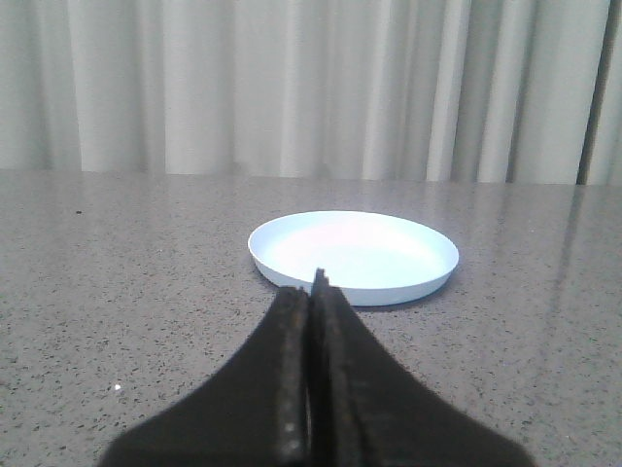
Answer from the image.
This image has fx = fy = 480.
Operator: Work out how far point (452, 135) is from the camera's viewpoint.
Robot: 75.1 cm
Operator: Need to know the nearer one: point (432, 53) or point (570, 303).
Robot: point (570, 303)
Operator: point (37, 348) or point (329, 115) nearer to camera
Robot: point (37, 348)
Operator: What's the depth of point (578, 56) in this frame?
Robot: 72.4 cm
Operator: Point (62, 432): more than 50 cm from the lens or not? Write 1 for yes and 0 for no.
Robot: 0
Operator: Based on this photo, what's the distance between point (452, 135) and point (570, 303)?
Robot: 42.6 cm
